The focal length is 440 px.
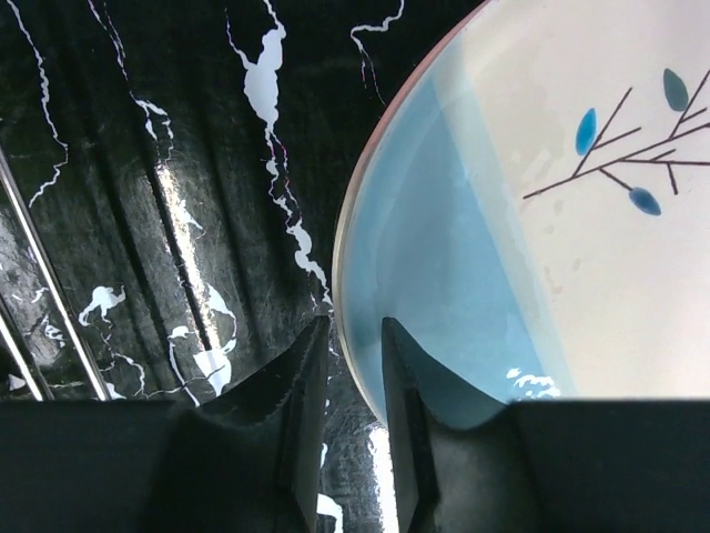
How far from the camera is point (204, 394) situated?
17.9cm

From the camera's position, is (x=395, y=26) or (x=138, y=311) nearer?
(x=395, y=26)

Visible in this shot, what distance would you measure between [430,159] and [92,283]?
0.129 m

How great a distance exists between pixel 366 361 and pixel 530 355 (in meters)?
0.063

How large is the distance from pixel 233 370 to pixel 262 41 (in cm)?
12.0

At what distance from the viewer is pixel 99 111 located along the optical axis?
0.451 feet

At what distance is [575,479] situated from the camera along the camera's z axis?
3.0 centimetres

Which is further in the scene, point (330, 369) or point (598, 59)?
point (330, 369)

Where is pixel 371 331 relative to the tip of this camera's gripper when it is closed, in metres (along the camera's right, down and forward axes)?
(0.006, 0.003, 0.011)

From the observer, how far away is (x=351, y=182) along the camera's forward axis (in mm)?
148

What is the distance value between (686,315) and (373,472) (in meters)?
0.142

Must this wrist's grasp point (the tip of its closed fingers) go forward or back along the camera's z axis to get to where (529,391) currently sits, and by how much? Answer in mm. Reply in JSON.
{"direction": "forward", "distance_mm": 20}

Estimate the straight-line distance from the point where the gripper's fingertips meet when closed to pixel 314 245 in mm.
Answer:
33

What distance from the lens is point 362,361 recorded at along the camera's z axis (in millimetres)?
163

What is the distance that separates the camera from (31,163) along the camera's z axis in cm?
14.2

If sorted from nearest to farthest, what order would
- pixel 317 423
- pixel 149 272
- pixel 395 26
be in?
pixel 317 423
pixel 395 26
pixel 149 272

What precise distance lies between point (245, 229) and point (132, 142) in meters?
0.046

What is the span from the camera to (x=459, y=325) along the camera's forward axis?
0.525 feet

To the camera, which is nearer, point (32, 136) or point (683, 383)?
point (32, 136)

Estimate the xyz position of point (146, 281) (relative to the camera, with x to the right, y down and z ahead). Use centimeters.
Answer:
(-7.8, 0.4, 15.9)

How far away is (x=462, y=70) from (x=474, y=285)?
0.234 ft

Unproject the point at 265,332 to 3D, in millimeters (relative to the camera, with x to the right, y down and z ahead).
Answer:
(-37, 24, 169)

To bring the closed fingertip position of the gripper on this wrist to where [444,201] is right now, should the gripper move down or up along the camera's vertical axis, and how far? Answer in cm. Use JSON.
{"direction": "up", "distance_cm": 4.3}

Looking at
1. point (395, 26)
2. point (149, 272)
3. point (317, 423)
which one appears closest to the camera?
point (317, 423)

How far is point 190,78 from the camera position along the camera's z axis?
135mm

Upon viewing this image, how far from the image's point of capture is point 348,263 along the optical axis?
5.99 inches

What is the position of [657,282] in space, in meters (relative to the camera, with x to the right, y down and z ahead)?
(0.106, 0.004, 0.154)
